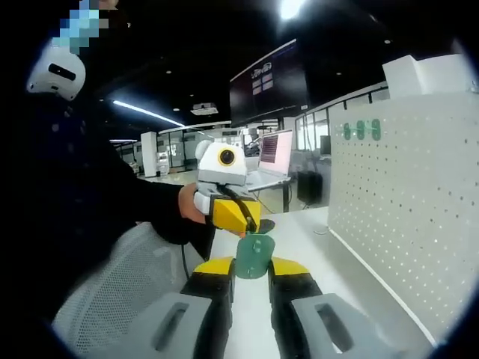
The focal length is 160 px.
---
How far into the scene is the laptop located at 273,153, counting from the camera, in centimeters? 85.4cm
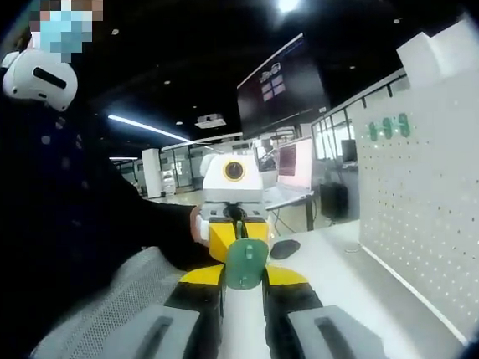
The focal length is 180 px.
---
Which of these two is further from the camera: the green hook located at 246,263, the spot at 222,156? the spot at 222,156
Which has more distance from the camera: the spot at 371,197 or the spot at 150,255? the spot at 371,197
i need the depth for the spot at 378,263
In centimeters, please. 29.9cm
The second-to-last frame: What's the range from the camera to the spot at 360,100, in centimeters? 295.7cm
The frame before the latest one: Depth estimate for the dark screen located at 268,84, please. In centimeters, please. 64.1cm
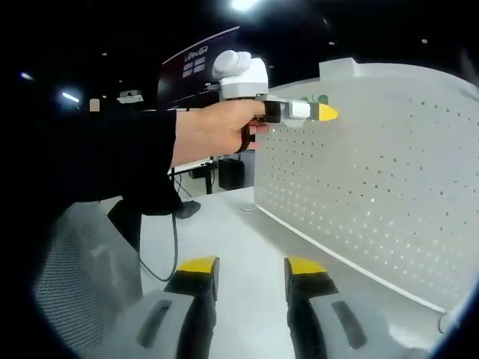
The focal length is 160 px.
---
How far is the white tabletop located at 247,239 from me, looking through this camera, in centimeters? 37.0cm
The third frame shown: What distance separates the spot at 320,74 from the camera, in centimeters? 223.0cm
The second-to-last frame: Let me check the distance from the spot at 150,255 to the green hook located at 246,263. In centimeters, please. 24.4cm
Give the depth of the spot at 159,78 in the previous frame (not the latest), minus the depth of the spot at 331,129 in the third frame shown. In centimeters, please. 203.2cm
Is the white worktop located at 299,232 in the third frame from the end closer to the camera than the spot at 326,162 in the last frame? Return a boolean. false
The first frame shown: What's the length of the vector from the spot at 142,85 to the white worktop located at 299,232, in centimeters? 347.2cm
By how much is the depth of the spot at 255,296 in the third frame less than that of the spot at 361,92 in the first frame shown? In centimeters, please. 256.2cm
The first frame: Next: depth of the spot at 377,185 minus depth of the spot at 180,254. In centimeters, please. -6.2cm
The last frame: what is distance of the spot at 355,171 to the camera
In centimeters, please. 24.0cm
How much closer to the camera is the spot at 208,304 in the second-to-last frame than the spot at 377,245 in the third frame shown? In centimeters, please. 13.9cm
